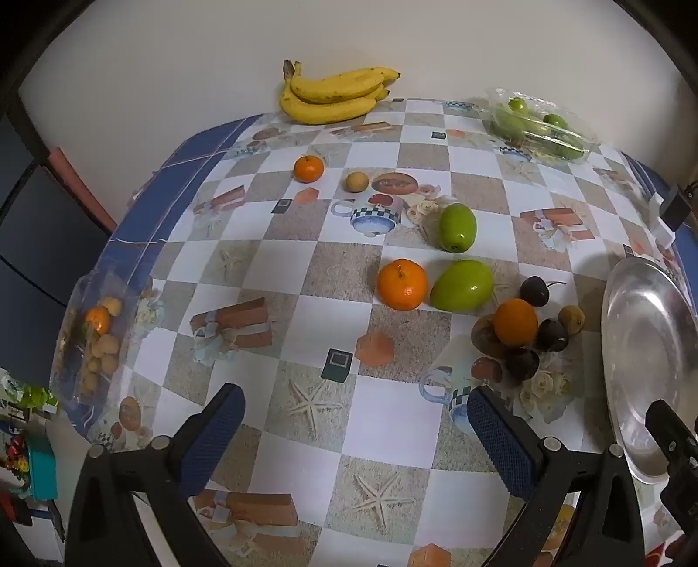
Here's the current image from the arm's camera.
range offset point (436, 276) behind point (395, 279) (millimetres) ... 31
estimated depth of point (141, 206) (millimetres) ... 397
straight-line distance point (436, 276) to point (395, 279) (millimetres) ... 52
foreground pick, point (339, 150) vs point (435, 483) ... point (435, 483)
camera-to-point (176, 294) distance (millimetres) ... 269
